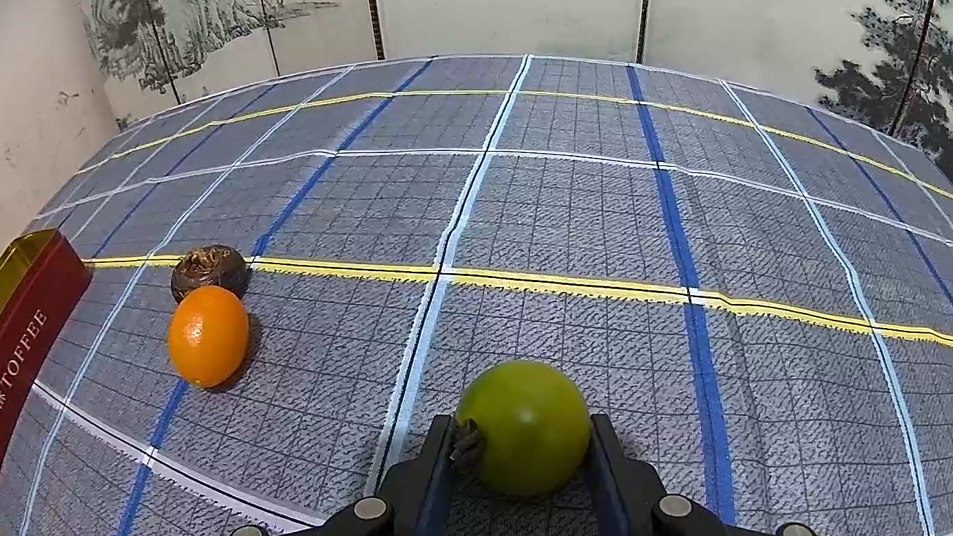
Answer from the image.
Tell which is farther away: the dark brown fruit at (213, 263) or the orange fruit at (210, 328). Tell me briefly.
Answer:
The dark brown fruit.
Estimate the green tomato at (530, 415)'s real width, not how big it looks in the image. I need it in cm. Tell me briefly.
Answer:
2.7 cm
How far does the green tomato at (530, 415) lie from the point of view of this shot? I need it in cm. Tell me briefly.
Answer:
About 9.9 cm.
How far do you reckon the orange fruit at (210, 328) is from the green tomato at (530, 415)? I need it in cm. Tell me briefly.
Answer:
The distance is about 11.9 cm.
